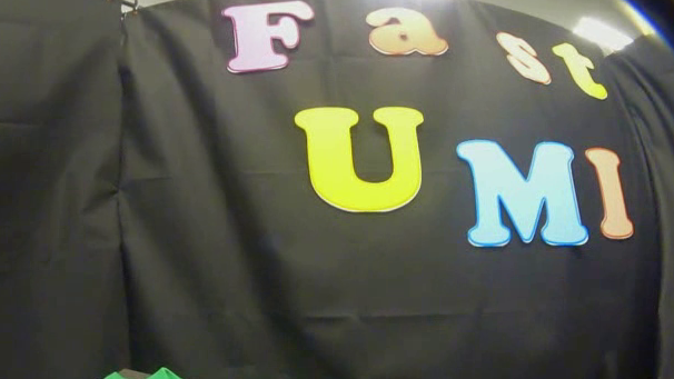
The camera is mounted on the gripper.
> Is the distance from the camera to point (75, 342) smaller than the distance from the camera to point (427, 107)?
Yes.
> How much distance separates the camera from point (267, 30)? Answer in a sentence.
From the viewpoint of this photo, point (267, 30) is 102.1 cm away.
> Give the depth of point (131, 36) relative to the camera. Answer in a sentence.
From the lens, point (131, 36) is about 90.8 cm away.
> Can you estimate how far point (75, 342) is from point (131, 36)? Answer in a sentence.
A straight line from point (131, 36) to point (75, 342) would be 101.3 cm long.
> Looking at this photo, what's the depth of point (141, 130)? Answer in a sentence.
The distance between the lens and point (141, 130) is 85.9 cm.
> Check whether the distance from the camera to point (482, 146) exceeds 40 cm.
Yes.
